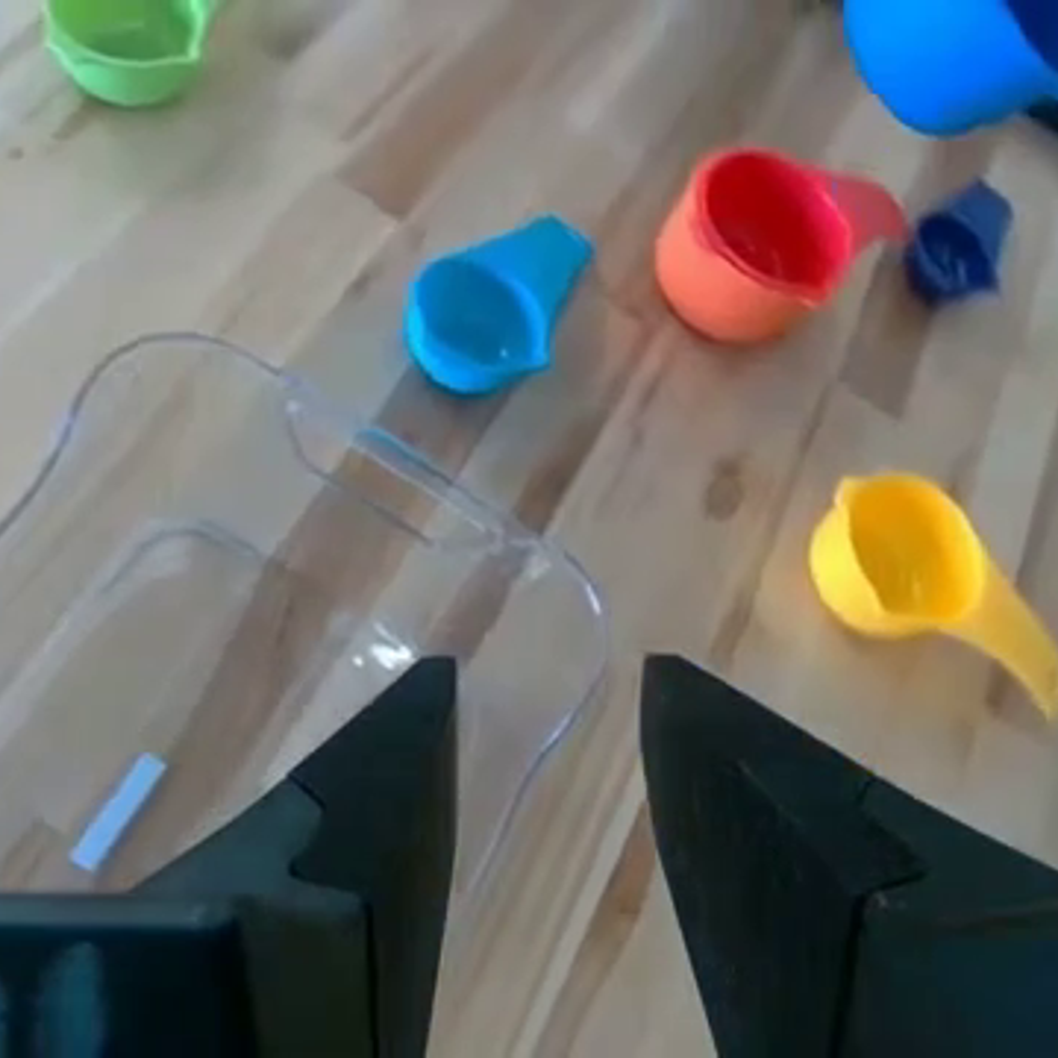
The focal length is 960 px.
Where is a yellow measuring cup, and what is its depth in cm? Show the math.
Location: (909, 577)
Endpoints: (821, 523), (1041, 623)
Apparent size = sqrt((1041 - 821)^2 + (623 - 523)^2) = 242 px
Actual size ≈ 11.2 cm
Distance = focal length * actual size / apparent size = 960 * 11.2 / 242 = 44.4 cm
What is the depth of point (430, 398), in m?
0.421
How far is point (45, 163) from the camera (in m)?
0.408
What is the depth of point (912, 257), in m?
0.532
